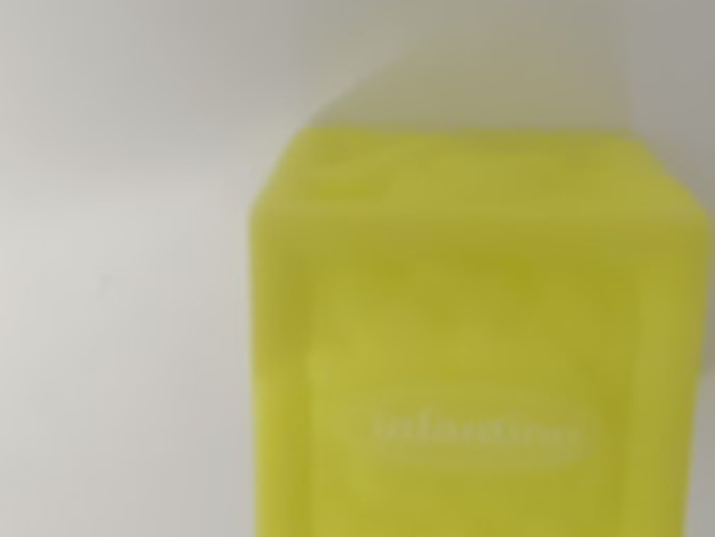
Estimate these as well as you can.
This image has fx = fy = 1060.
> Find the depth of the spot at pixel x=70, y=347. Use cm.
around 18.3 centimetres
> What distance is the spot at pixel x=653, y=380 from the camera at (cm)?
around 12.4 centimetres
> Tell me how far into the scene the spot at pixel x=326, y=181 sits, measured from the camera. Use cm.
around 13.8 centimetres
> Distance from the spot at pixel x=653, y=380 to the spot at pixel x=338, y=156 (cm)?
around 5.6 centimetres
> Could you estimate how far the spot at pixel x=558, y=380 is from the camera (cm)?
around 12.4 centimetres
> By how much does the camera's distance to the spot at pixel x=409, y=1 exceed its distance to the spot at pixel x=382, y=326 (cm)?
around 3.9 centimetres
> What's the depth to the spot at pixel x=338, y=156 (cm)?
around 15.3 centimetres
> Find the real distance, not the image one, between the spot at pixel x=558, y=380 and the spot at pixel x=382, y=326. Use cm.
around 2.2 centimetres
